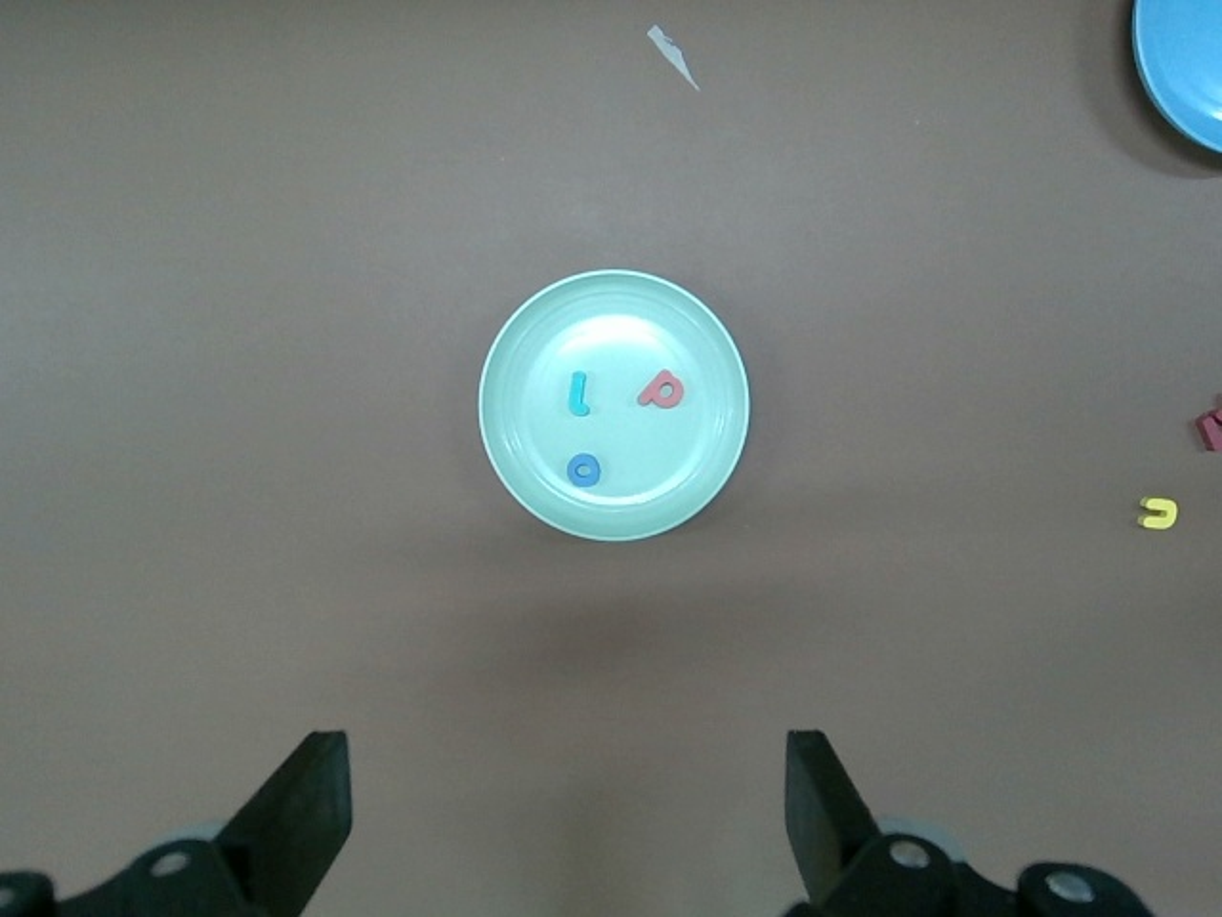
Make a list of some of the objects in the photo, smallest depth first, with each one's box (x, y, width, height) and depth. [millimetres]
red letter: [638, 369, 46, 40]; 556 mm
mint green plate: [479, 269, 269, 272]; 559 mm
yellow letter: [1138, 497, 40, 32]; 563 mm
blue letter: [567, 453, 34, 34]; 565 mm

